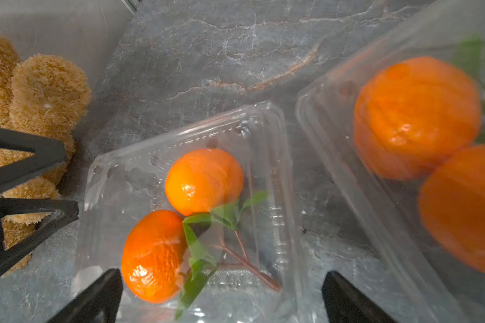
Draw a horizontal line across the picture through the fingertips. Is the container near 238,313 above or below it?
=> In the picture, the container near 238,313 is below the fingertips.
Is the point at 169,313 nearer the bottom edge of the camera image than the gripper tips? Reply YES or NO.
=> YES.
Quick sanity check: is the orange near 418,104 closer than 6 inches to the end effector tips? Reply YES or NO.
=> YES.
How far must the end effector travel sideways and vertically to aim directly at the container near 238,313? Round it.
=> Jog 0 inches to the right and 3 inches down.
